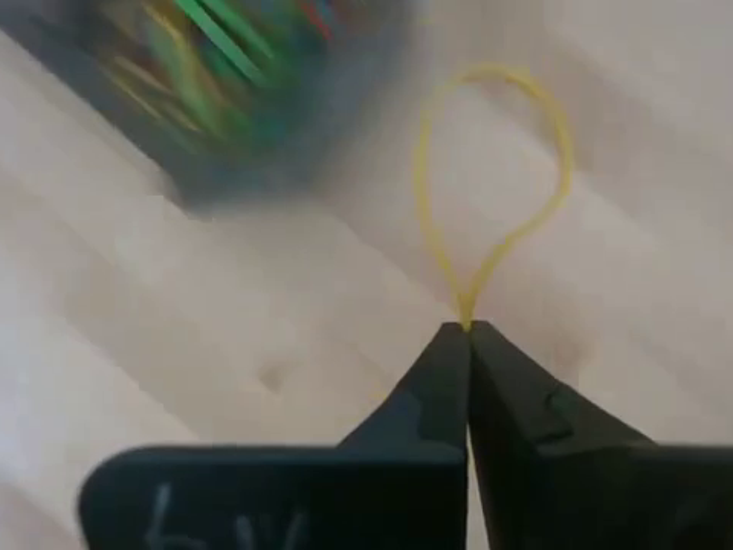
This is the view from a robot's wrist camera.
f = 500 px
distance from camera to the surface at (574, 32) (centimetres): 23.1
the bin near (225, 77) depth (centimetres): 23.4
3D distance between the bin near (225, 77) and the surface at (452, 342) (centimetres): 19.3
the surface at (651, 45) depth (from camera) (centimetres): 22.5
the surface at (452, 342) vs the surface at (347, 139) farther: surface at (347, 139)
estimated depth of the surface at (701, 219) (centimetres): 22.4
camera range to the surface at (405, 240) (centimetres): 24.8
